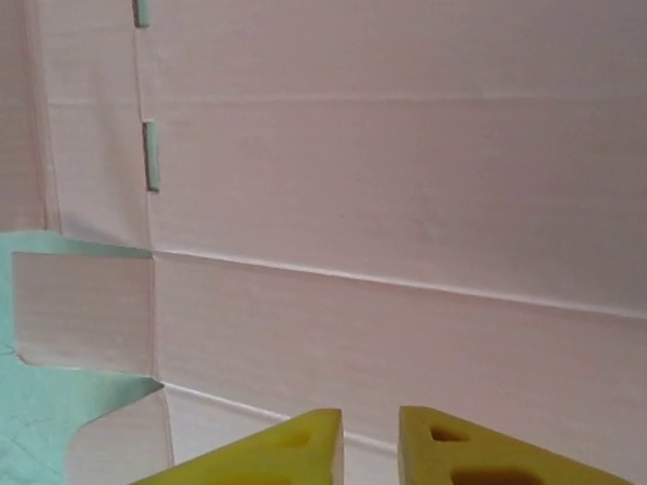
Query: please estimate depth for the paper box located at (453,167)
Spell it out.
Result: one hundred twenty-one millimetres
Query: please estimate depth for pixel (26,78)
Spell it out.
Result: one hundred eighty-five millimetres
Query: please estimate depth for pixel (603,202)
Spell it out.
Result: one hundred eight millimetres
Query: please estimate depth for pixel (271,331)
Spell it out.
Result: one hundred fifty-five millimetres
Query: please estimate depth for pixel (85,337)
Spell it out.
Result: one hundred ninety-one millimetres
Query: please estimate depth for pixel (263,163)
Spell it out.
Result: one hundred forty-six millimetres
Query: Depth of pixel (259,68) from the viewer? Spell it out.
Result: one hundred forty-one millimetres
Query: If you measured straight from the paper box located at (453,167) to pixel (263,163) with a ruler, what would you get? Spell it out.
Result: fifty millimetres
